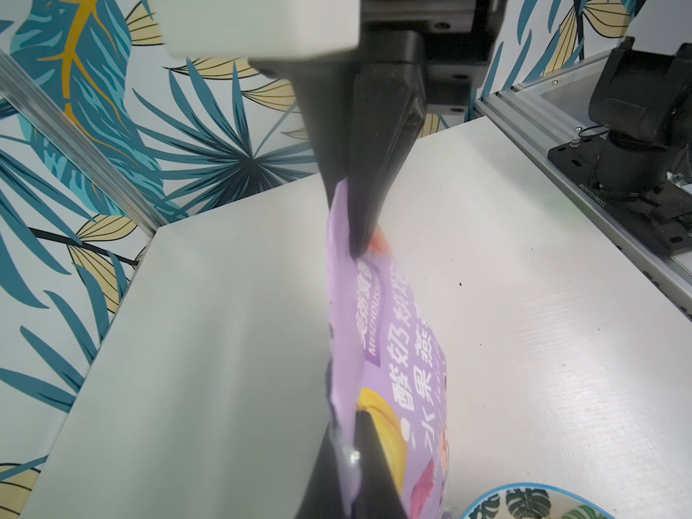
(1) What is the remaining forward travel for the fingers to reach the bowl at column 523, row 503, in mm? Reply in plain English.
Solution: For the fingertips to be even with the bowl at column 523, row 503, the arm must advance 37 millimeters.
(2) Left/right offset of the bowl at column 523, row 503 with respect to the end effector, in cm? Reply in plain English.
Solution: In the left-right direction, the bowl at column 523, row 503 is displaced from the claw by 11.1 centimeters right.
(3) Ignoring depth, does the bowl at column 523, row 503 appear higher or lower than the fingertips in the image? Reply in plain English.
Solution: The bowl at column 523, row 503 is lower in the image.
